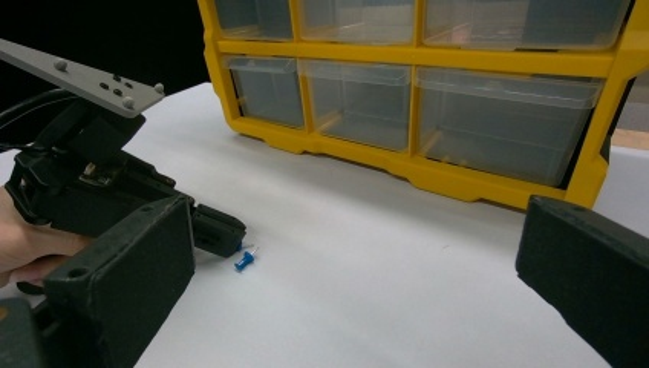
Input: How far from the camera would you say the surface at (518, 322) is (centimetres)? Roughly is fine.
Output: 18 cm
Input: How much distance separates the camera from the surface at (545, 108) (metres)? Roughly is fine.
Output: 0.22 m
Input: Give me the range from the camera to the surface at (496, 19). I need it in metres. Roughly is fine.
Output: 0.22 m
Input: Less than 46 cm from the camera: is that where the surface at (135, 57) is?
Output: no
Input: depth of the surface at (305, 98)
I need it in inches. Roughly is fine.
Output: 14 in
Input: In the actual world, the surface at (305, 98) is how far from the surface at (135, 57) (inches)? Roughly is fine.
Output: 32 in
